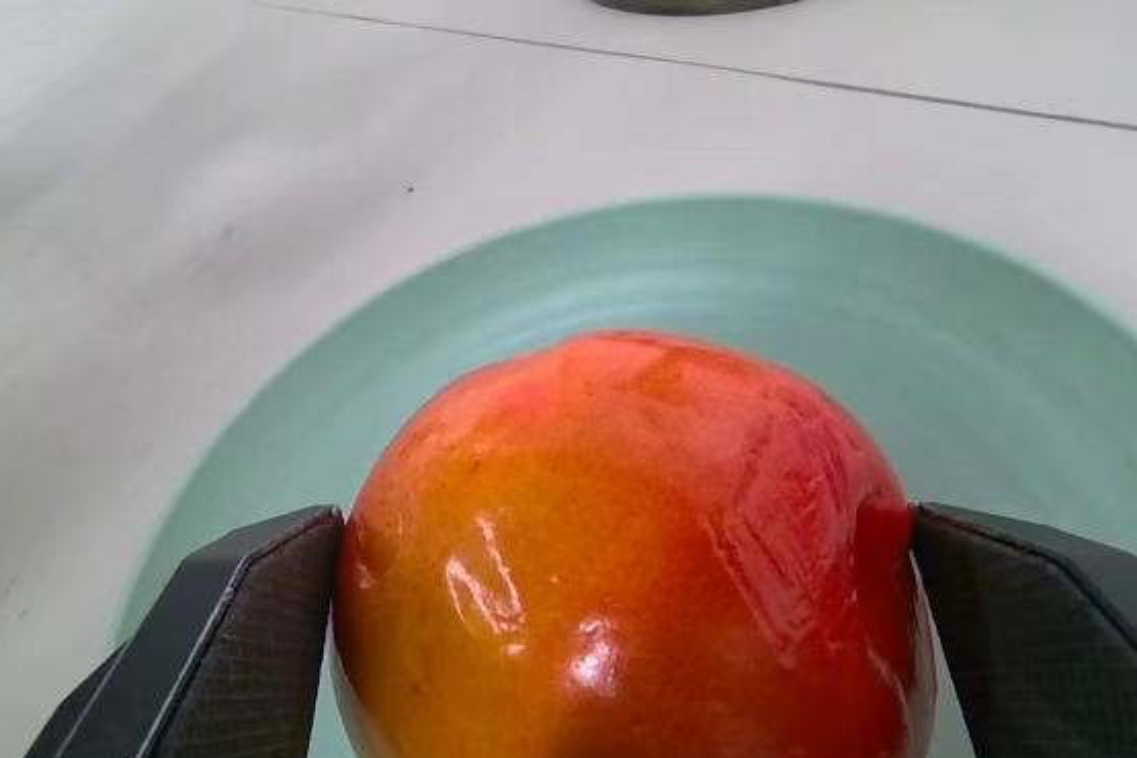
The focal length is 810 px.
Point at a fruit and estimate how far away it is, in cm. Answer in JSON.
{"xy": [632, 623], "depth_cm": 7.4}
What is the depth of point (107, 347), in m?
0.268
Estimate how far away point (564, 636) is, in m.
0.075
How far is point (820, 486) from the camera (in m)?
0.085
